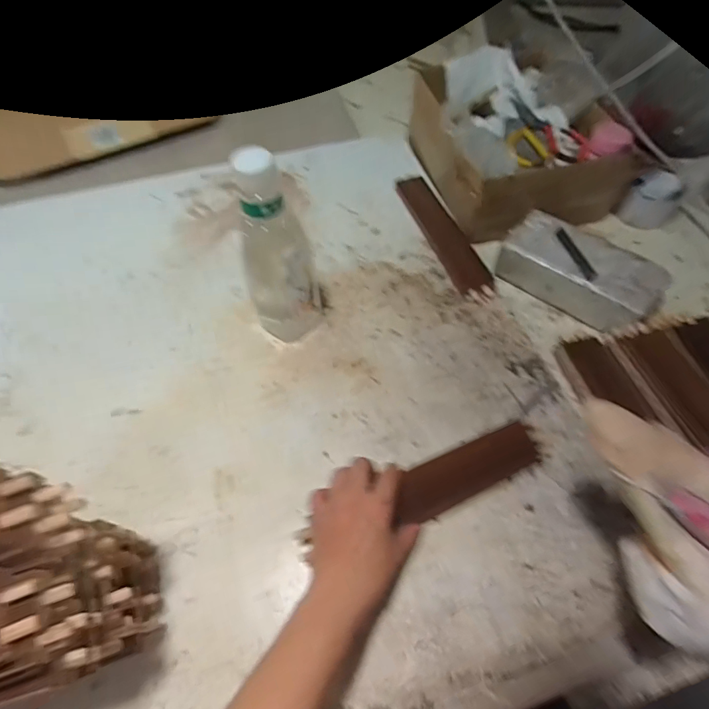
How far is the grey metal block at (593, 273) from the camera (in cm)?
60.9
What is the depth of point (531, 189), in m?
0.65
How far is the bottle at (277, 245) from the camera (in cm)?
48.1
